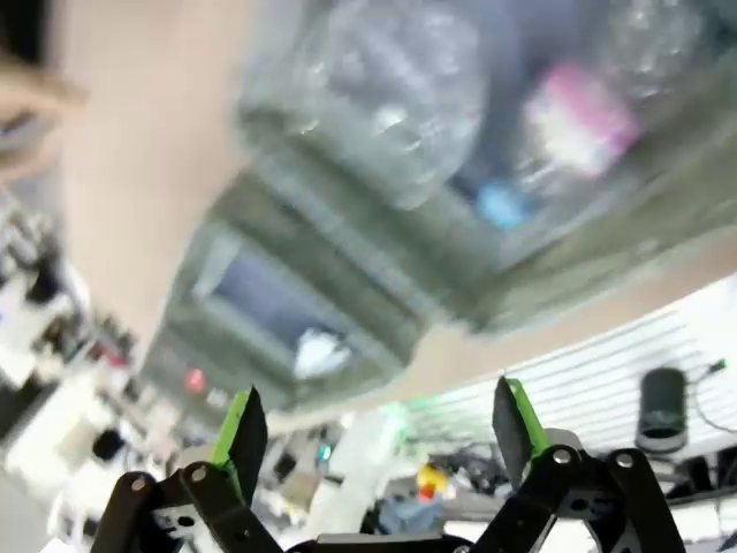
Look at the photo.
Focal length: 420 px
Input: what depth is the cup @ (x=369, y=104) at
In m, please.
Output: 0.258
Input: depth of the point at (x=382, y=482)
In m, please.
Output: 0.826
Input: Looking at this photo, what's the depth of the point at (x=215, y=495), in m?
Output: 0.083
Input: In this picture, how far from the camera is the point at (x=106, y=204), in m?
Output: 0.515
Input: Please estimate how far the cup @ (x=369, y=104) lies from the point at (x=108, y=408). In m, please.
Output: 2.418
